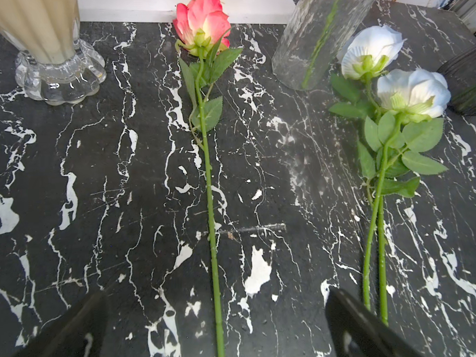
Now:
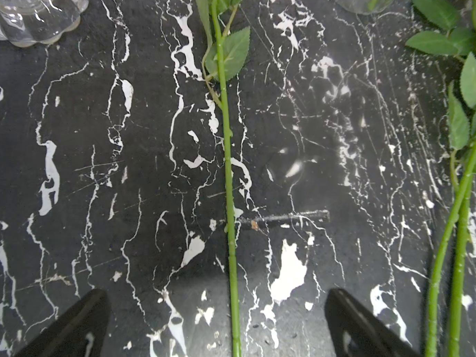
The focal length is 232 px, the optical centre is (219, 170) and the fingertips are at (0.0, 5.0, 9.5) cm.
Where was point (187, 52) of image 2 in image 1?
[178, 111]
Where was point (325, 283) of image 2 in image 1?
[286, 278]
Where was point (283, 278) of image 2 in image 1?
[254, 276]
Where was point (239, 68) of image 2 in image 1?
[215, 123]
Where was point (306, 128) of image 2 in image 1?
[265, 164]
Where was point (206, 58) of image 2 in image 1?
[192, 116]
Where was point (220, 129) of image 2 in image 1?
[203, 165]
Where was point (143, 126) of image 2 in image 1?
[144, 162]
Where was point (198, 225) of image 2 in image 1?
[186, 236]
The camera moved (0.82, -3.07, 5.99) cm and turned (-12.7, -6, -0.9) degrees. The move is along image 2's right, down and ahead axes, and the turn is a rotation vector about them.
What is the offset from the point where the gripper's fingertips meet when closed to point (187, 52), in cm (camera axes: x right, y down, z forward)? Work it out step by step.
In image 1: (178, 111)
Lens distortion: small
Corrected for the turn = (178, 111) rotated by (12.7, 6, 0.9) degrees = (202, 53)
Disparity in x = 202 - 187 = 15 px
Pixels from centre = 202 - 219 = -17 px
Depth = (focal length × move right - pixels from centre × move ahead) / disparity = (232 × 0.82 - (-17) × 5.99) / 15 = (190.24 - (-101.83)) / 15 = 292.07 / 15 = 19.5 cm
Right of the camera ≈ -2.7 cm
Down from the camera ≈ -9.3 cm
Offset = (right, down, depth) - fingertips = (-2.7, -9.3, 19.5) - (0.0, 5.0, 9.5) = (-2.7, -14.3, 10.0) cm
Would the fingertips close on that exact spot? no
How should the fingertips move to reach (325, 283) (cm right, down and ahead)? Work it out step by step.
In image 1: (286, 278)
Lens distortion: small
Corrected for the turn = (286, 278) rotated by (12.7, 6, 0.9) degrees = (306, 224)
Disparity in y = 224 - 283 = -59 px
Pixels from centre = 224 - 170 = 54 px
Depth = (focal length × move down - pixels from centre × move ahead) / disparity = (232 × (-3.07) - 54 × 5.99) / (-59) = (-712.24 - 323.46) / (-59) = -1035.7 / (-59) = 17.6 cm
Right of the camera ≈ 8.1 cm
Down from the camera ≈ 8.0 cm
Offset = (right, down, depth) - fingertips = (8.1, 8.0, 17.6) - (0.0, 5.0, 9.5) = (8.1, 3.0, 8.1) cm
Would the fingertips close on that exact spot? no
